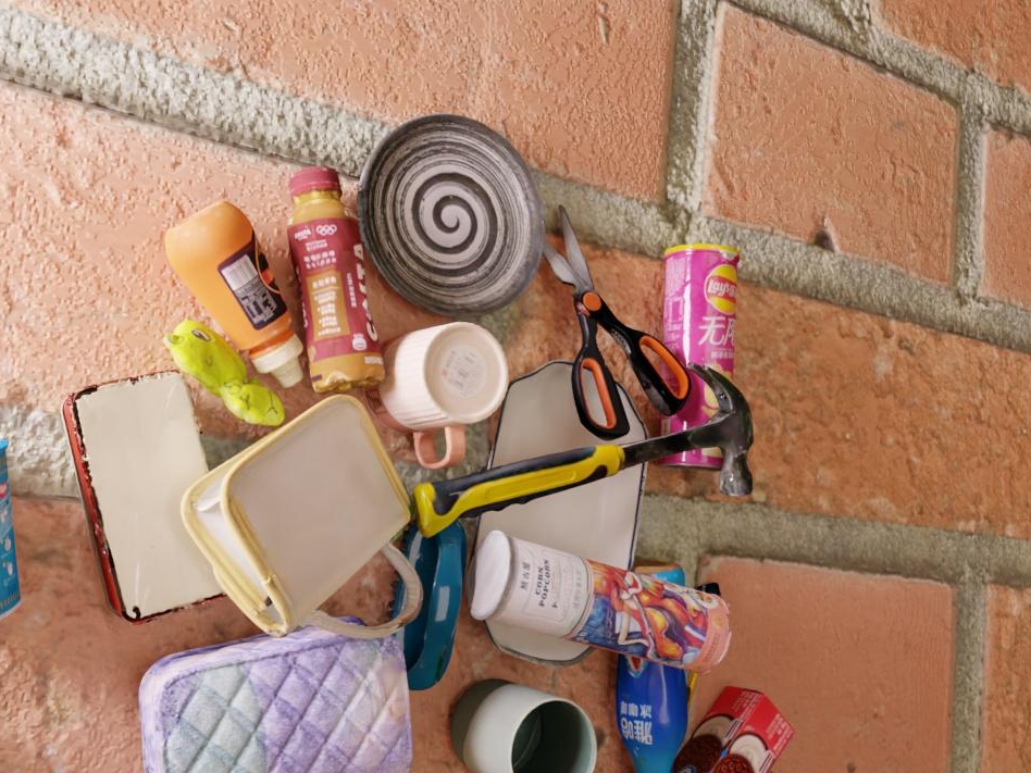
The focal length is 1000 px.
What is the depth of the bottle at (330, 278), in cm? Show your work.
Opposite edges: (313, 166), (350, 389)
Actual size across the line of sight ≈ 17.8 cm
Apparent size = sqrt((350 - 313)^2 + (389 - 166)^2) = 226 px
Depth = focal length * actual size / apparent size = 1000 * 17.8 / 226 = 78.8 cm
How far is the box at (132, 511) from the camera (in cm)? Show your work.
Opposite edges: (120, 379), (175, 610)
Actual size across the line of sight ≈ 16.8 cm
Apparent size = sqrt((175 - 120)^2 + (610 - 379)^2) = 237 px
Depth = focal length * actual size / apparent size = 1000 * 16.8 / 237 = 70.9 cm
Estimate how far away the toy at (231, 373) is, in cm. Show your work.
Opposite edges: (176, 326), (277, 426)
Actual size across the line of sight ≈ 10.6 cm
Apparent size = sqrt((277 - 176)^2 + (426 - 326)^2) = 142 px
Depth = focal length * actual size / apparent size = 1000 * 10.6 / 142 = 74.6 cm
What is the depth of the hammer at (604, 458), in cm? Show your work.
Opposite edges: (413, 488), (751, 445)
Actual size across the line of sight ≈ 28.4 cm
Apparent size = sqrt((751 - 413)^2 + (488 - 445)^2) = 341 px
Depth = focal length * actual size / apparent size = 1000 * 28.4 / 341 = 83.3 cm
